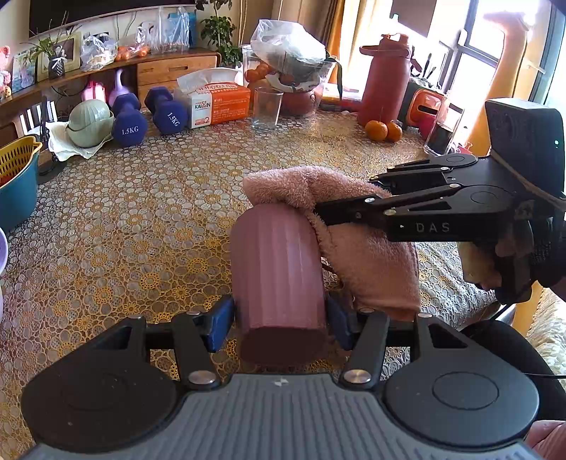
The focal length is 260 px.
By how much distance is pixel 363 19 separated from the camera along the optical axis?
1239 millimetres

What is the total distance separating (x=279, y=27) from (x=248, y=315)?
0.52 metres

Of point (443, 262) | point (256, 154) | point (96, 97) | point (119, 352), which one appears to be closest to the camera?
point (119, 352)

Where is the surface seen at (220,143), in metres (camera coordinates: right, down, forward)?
(-0.101, -0.159, 0.427)

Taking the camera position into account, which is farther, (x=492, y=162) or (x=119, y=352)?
(x=492, y=162)

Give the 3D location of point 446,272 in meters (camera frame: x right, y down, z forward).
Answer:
(0.215, 0.047, 0.291)

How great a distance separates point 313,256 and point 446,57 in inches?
125.19

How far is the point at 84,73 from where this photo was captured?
3.151ft

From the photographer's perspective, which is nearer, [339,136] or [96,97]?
[339,136]

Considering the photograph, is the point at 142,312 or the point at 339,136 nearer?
the point at 142,312

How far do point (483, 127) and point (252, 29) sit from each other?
1.57 metres

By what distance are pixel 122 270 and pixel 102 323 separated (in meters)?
0.06

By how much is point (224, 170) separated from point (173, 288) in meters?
0.20

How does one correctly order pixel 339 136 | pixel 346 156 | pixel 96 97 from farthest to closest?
pixel 96 97 → pixel 339 136 → pixel 346 156

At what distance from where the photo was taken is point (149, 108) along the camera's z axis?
47.1 centimetres

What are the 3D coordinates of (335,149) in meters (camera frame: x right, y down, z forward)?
(0.104, -0.162, 0.474)

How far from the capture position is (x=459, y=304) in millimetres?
258

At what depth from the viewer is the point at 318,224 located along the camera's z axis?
18.9 cm

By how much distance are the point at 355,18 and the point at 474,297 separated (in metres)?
1.77

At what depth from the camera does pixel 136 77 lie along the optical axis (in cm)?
121.3

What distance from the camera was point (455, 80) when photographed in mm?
2096

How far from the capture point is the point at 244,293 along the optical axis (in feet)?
0.47

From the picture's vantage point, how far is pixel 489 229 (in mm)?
113
